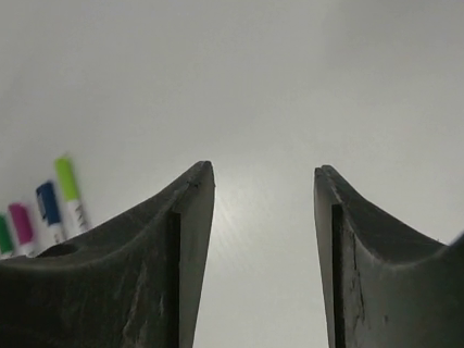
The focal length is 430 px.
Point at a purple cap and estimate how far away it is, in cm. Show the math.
Pixel: (17, 210)
Endpoints: (15, 203), (28, 242)
Span in the image = √((28 - 15)² + (242 - 203)²) = 41 px
Physical span ≈ 3.9 cm
Depth = focal length × physical span / span in the image = 430 × 3.9 / 41 = 40.9 cm
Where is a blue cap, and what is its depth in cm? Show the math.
Pixel: (47, 199)
Endpoints: (43, 184), (52, 224)
Span in the image = √((52 - 43)² + (224 - 184)²) = 41 px
Physical span ≈ 3.9 cm
Depth = focal length × physical span / span in the image = 430 × 3.9 / 41 = 40.9 cm
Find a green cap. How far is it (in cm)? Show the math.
Pixel: (63, 166)
Endpoints: (60, 158), (72, 199)
Span in the image = √((72 - 60)² + (199 - 158)²) = 43 px
Physical span ≈ 4.0 cm
Depth = focal length × physical span / span in the image = 430 × 4.0 / 43 = 40.0 cm
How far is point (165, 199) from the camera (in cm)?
10.5
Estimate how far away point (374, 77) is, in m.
0.29
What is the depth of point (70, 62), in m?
0.41
